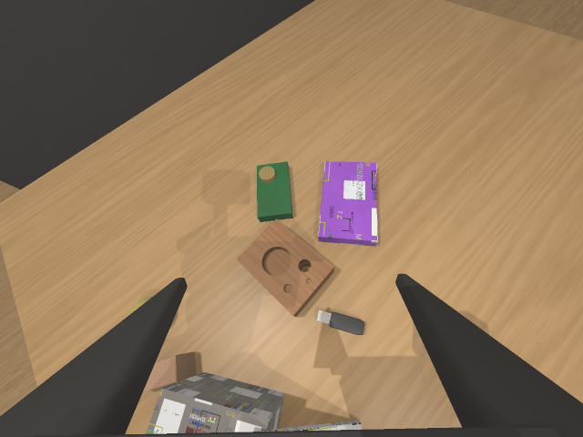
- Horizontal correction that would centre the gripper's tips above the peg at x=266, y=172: 20.1 centimeters
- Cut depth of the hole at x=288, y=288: 0.5 centimeters
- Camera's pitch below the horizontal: 64 deg
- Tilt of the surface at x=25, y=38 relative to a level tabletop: 90 deg
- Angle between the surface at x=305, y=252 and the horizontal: 0 deg
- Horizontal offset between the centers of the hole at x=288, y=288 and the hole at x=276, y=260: 3.6 centimeters
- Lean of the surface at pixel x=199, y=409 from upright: 90 deg
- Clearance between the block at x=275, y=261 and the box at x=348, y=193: 1.9 centimeters
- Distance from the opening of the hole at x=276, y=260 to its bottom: 1.1 centimeters
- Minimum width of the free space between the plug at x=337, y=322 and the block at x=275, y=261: 1.6 centimeters
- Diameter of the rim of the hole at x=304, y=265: 1.5 centimeters
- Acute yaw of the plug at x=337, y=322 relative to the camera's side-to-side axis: 16 deg
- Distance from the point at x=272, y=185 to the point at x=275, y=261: 11.8 centimeters
